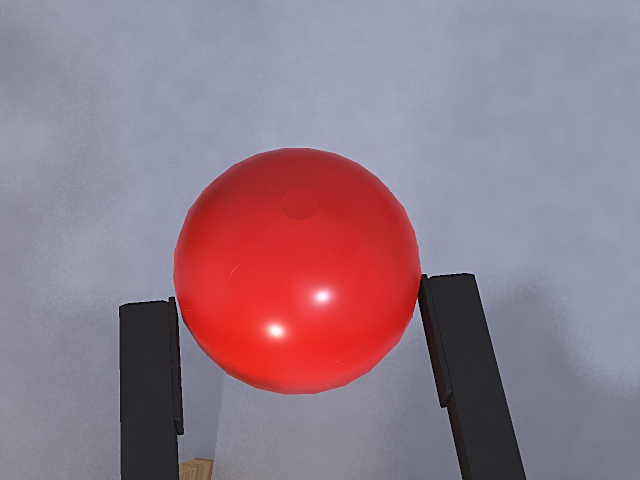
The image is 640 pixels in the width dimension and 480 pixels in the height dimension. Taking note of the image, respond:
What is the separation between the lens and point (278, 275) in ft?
0.763

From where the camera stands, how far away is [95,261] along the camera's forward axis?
1118 millimetres

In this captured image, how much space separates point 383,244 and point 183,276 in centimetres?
5.4

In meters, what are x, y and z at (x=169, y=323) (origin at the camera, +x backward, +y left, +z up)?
(-0.255, 0.041, -0.023)

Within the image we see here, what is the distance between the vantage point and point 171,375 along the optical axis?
24.6 centimetres

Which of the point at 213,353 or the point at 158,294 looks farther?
the point at 158,294

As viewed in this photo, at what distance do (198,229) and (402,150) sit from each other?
91.3 cm

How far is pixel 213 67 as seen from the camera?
1162 millimetres

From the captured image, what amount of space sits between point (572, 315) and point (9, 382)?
2.196 feet

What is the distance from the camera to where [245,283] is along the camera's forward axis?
234 mm

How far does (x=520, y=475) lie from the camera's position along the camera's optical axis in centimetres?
23.5

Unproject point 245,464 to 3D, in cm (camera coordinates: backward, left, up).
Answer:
(-107.5, 8.6, -25.9)

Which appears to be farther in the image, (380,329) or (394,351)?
(394,351)

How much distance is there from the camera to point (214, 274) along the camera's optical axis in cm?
23.8

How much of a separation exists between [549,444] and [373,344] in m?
0.896

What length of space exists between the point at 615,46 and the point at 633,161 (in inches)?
5.89

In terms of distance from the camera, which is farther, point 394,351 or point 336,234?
point 394,351

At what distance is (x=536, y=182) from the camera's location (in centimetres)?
113.5

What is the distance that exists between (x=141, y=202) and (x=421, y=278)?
90.1 cm

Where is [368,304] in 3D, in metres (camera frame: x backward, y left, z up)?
(-0.238, -0.012, -0.016)

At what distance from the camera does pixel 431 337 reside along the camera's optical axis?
0.852ft
